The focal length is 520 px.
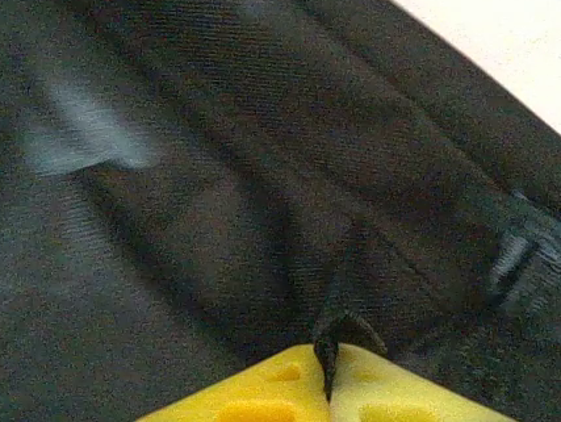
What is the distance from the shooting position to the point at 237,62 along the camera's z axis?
0.208 meters

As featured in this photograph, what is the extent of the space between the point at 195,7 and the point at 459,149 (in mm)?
119

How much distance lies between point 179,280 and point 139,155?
5.4 centimetres

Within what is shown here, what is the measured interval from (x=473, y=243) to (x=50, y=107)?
0.610 ft

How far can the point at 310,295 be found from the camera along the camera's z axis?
0.206 meters

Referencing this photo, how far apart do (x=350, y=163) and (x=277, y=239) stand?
0.138ft

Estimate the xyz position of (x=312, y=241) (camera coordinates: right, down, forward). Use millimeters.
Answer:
(13, 12, 208)

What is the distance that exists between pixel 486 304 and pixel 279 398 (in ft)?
0.470

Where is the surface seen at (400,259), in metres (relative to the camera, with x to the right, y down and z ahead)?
(0.047, 0.019, 0.201)

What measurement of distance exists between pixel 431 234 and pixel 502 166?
38 mm

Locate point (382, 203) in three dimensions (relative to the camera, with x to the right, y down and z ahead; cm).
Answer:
(4.1, -0.3, 20.3)

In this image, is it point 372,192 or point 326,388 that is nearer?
point 326,388

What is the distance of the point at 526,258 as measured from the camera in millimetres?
187

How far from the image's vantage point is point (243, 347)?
0.692ft

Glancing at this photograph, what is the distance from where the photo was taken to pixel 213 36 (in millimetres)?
208

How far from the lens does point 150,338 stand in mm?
219

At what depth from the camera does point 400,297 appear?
198 mm

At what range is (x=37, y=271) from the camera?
9.16 inches

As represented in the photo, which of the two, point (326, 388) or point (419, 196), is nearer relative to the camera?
point (326, 388)

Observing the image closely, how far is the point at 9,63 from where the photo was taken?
0.233 meters
